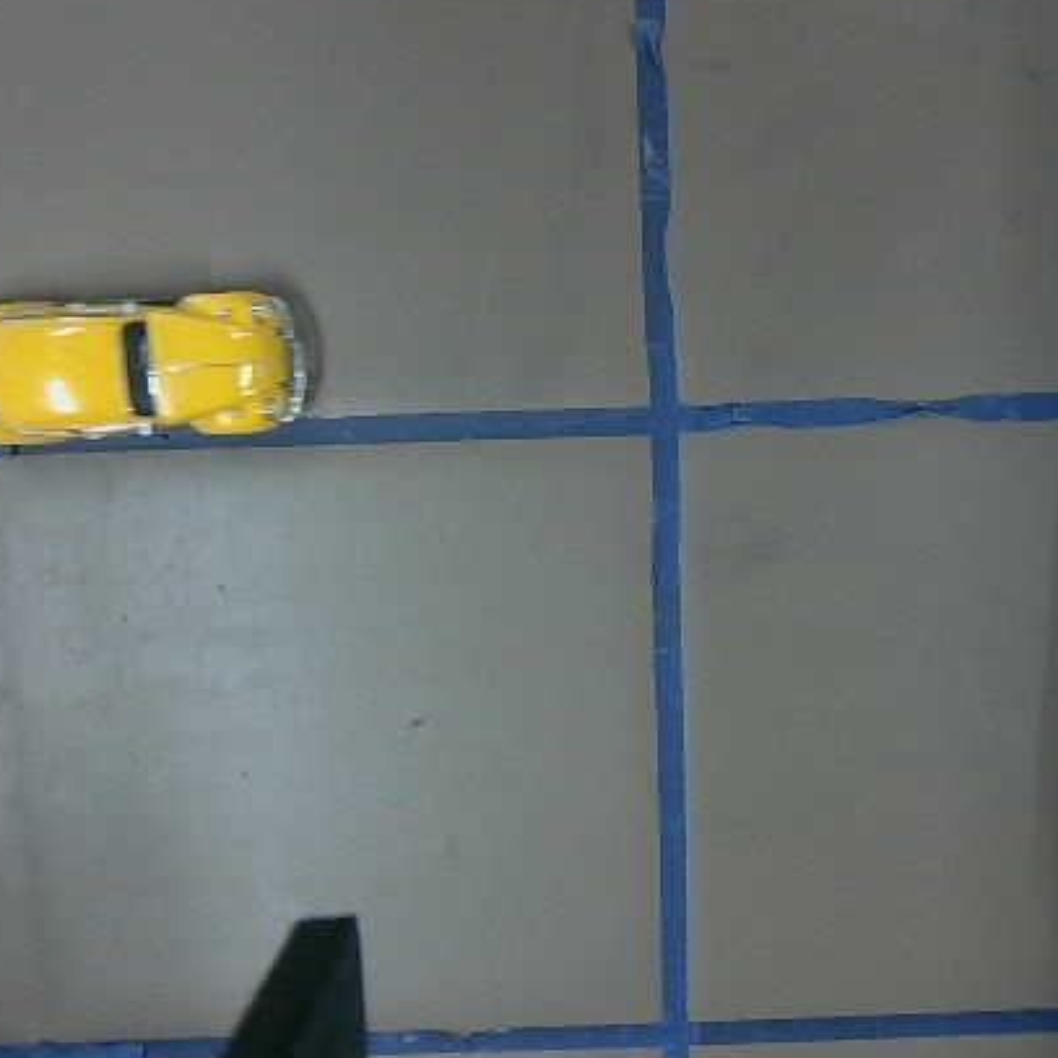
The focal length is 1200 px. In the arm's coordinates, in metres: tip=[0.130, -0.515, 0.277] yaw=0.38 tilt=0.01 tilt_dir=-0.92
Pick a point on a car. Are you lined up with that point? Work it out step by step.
Car: at (123, 370)
Where the gripper would land: (666, 584)
Gap right in the image: about -0.179 m
Gap up in the image: about 0.080 m
Image right, in the arm's axes = (cos(yaw), sin(yaw)) = (cos(0.38), sin(0.38)) = (0.929, 0.371)
Image up, in the arm's axes = (-sin(yaw), cos(yaw)) = (-0.371, 0.929)
Move = gap right * image right + gap up * image up = -0.179 * (0.929, 0.371) + 0.080 * (-0.371, 0.929) = (-0.196, 0.008) m
New position = tip + move = (0.130, -0.515) + (-0.196, 0.008) = (-0.066, -0.507) m
Length of the move = sqrt((-0.196)^2 + 0.008^2) = 0.196 m
Lined up (within 0.02 m)? 0.196 >= 0.02, so no
